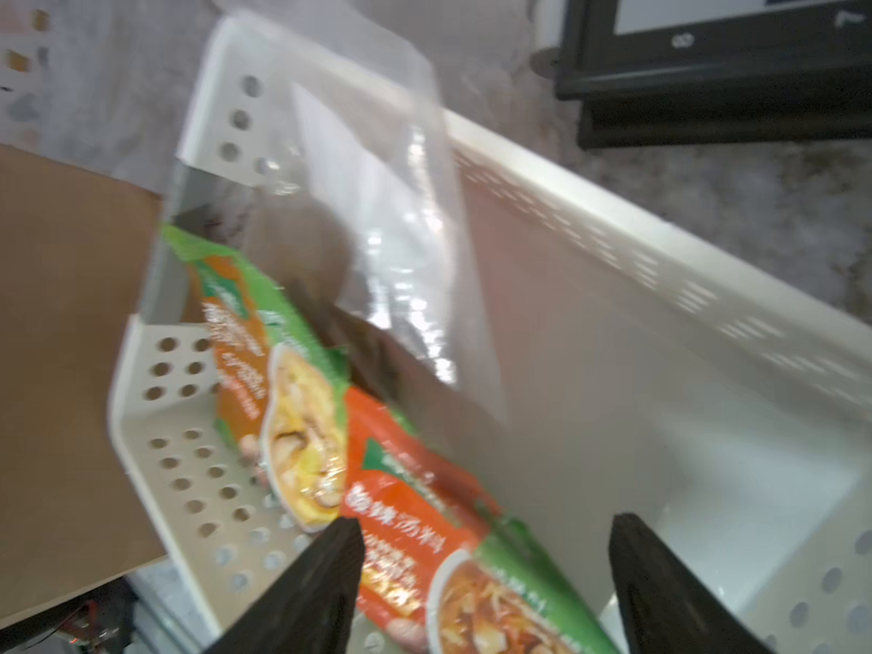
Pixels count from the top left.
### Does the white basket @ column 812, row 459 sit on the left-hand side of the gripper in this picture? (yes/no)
no

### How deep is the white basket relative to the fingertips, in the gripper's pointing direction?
Only counting the approach direction, the white basket is forward of the fingertip plane by 3.4 cm.

